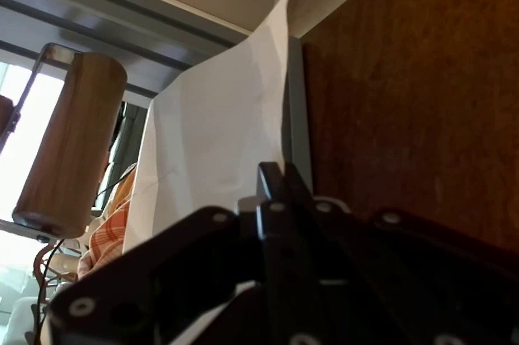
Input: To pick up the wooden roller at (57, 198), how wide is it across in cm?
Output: 3.6 cm
